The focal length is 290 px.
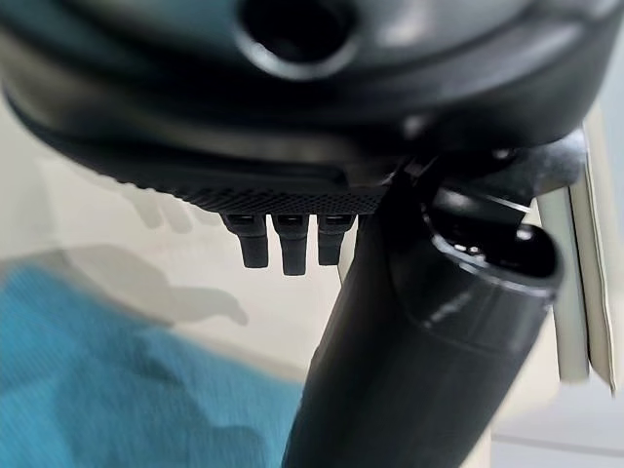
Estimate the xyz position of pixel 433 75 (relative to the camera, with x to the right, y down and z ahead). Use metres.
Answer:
(0.017, -0.027, 0.047)

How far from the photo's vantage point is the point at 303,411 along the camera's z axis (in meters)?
0.09

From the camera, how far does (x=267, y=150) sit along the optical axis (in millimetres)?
59

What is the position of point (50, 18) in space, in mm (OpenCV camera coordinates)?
(-39, -32, 40)

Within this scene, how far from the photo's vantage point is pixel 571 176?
0.07 meters

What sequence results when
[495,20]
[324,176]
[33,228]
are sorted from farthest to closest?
[33,228], [324,176], [495,20]

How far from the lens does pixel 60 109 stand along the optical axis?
0.05 metres

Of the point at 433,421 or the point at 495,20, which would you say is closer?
the point at 495,20

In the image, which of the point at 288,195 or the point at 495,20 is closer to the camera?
the point at 495,20

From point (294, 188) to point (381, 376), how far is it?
1.96 inches

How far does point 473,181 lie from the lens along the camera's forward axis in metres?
0.07

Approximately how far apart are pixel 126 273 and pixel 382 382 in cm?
18.7

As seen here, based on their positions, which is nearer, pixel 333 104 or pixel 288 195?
pixel 333 104

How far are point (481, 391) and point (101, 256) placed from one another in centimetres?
20.8

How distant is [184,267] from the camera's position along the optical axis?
222 millimetres

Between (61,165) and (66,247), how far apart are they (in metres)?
0.05

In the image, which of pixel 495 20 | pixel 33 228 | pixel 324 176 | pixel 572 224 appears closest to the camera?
pixel 495 20

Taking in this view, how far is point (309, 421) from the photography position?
90 mm

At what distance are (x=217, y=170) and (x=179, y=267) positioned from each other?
0.585 ft

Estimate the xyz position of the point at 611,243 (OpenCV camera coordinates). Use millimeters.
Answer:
(445, -3, 458)

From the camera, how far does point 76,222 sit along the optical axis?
17.2cm

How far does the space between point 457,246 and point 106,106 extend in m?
0.07

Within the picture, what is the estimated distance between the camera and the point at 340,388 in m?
0.08
